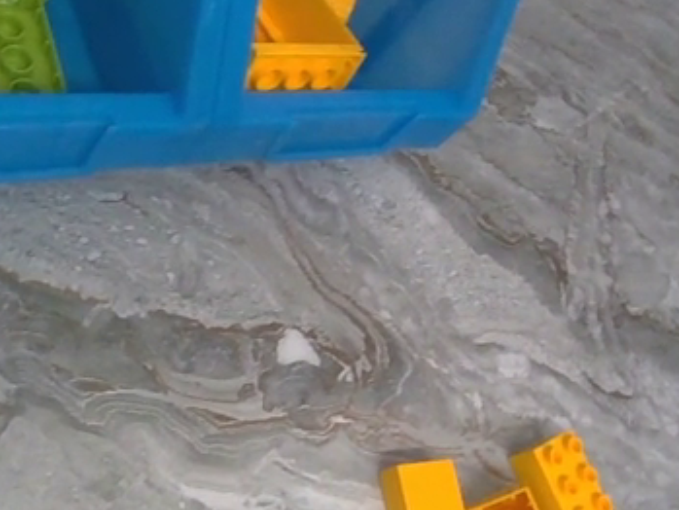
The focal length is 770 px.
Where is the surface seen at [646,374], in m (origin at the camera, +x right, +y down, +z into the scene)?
(0.188, 0.074, 0.469)

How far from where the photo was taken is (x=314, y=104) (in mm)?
334

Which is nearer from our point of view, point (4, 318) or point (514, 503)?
point (4, 318)

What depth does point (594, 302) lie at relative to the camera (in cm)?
47.2

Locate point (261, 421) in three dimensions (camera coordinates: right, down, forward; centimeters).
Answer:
(-3.3, 7.0, 31.8)

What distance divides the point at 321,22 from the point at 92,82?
0.356 feet

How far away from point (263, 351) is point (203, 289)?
0.038 meters

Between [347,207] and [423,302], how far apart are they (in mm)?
63

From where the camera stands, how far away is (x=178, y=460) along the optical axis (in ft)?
0.954

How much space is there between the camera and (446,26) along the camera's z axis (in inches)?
15.36

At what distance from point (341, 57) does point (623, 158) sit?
0.293 m

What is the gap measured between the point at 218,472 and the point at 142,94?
0.487 feet

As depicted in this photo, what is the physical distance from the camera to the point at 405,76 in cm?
41.4

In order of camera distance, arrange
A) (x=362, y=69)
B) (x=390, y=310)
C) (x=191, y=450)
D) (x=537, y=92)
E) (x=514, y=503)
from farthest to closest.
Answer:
(x=537, y=92)
(x=362, y=69)
(x=390, y=310)
(x=514, y=503)
(x=191, y=450)

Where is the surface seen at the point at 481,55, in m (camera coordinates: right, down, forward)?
(0.067, -0.093, 0.374)

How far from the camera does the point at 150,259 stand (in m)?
0.324

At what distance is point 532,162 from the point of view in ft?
1.641

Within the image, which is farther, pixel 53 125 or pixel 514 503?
pixel 514 503

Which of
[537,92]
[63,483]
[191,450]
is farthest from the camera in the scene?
[537,92]

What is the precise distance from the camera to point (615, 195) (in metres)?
0.536

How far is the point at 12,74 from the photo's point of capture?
312 mm

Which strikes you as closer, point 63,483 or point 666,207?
point 63,483

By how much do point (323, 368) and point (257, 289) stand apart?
4.7 centimetres
